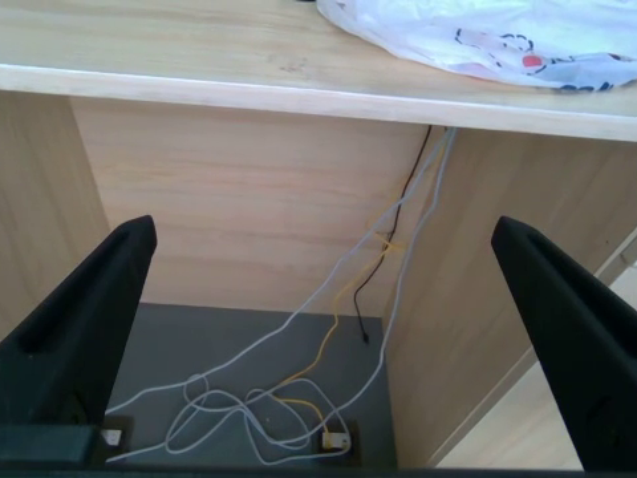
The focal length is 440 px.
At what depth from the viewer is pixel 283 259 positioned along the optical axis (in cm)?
115.8

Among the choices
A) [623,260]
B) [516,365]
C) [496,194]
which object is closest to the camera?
[623,260]

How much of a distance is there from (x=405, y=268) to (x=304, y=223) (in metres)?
0.279

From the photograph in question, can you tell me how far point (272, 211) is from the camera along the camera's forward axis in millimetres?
1043

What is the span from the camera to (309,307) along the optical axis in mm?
1293

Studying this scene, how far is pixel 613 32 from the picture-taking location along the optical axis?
1.134ft

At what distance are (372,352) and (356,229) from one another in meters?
0.386

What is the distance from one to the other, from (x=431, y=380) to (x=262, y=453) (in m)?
0.456

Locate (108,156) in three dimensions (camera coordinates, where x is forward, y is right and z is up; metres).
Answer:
(0.925, -0.449, 0.177)

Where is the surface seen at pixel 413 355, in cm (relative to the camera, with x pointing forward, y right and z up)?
(102.8, 21.6, -26.8)

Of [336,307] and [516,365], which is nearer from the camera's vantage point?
[516,365]

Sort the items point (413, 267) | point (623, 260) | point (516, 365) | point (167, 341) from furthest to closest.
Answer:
point (167, 341) → point (413, 267) → point (516, 365) → point (623, 260)

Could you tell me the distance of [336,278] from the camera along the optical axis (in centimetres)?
120.0

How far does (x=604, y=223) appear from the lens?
47.6 cm

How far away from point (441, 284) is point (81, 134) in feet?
2.594

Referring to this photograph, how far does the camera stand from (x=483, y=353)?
0.701 meters

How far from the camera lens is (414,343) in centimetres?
102.2

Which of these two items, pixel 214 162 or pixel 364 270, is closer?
pixel 214 162

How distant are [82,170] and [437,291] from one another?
778mm

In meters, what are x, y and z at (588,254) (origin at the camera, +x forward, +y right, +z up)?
(0.495, 0.291, -0.017)

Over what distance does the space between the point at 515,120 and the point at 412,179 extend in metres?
0.656

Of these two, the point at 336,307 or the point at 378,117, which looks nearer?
the point at 378,117

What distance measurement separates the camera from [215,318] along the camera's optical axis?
127.2 centimetres
